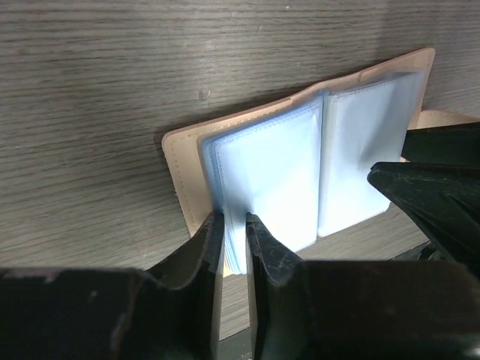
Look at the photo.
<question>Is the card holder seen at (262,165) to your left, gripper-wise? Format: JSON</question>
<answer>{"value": false}</answer>
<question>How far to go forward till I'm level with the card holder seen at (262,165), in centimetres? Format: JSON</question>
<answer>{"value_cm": 1.2}</answer>
